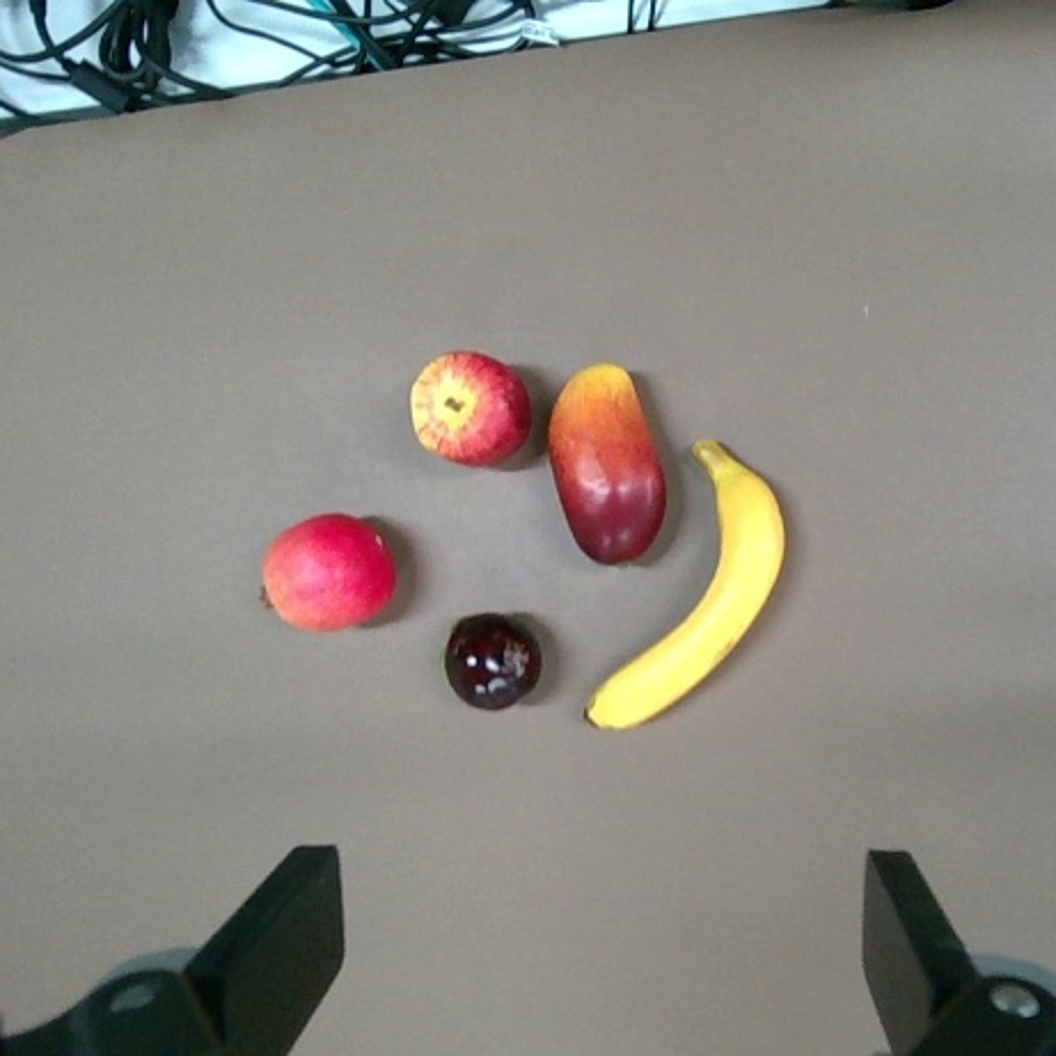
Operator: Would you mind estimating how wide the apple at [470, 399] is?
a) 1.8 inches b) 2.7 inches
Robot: b
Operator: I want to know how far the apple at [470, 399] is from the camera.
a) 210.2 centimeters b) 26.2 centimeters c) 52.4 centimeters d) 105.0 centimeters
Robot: c
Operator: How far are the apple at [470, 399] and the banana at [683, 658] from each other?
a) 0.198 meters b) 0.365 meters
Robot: a
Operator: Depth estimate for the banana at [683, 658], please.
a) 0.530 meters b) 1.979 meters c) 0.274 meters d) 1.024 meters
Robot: a
